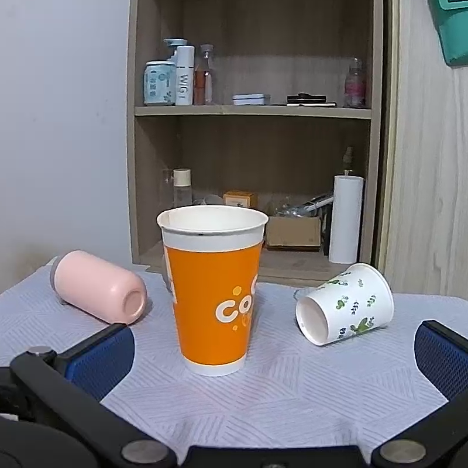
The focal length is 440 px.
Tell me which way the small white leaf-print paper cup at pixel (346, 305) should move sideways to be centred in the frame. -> left
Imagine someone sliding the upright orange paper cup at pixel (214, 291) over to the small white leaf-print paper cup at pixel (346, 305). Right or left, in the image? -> right
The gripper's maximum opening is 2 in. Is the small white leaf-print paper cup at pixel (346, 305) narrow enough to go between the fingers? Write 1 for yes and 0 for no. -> 0
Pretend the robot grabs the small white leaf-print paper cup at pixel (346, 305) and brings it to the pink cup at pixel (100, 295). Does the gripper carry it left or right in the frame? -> left
